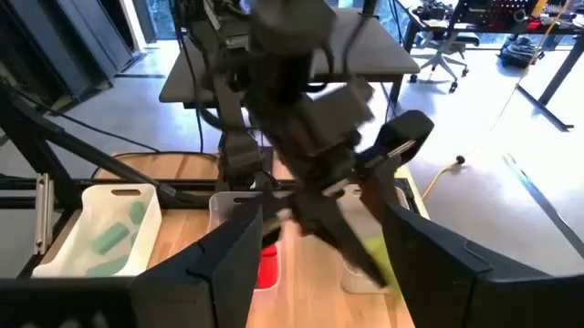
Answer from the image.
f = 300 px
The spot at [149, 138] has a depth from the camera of 2102 millimeters.
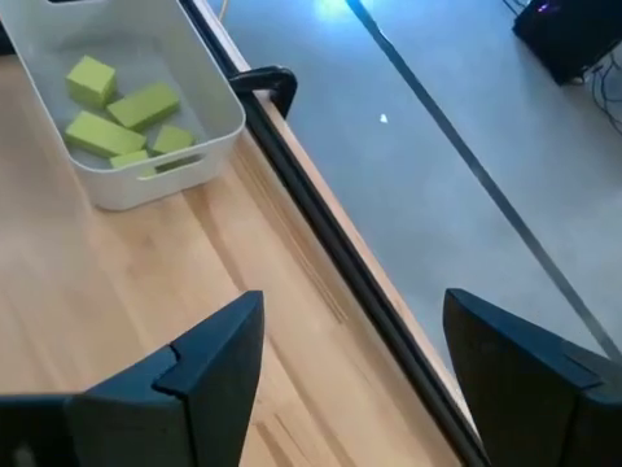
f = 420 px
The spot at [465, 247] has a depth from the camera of 1603 millimeters.
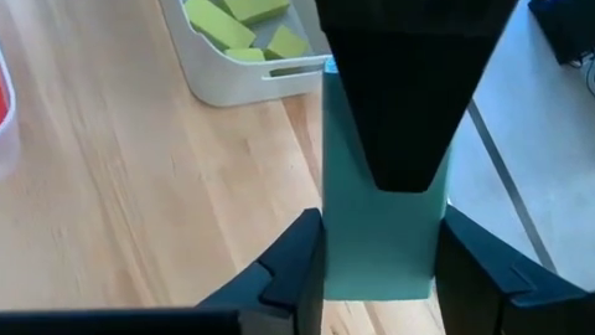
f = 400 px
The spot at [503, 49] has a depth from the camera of 2032 millimeters.
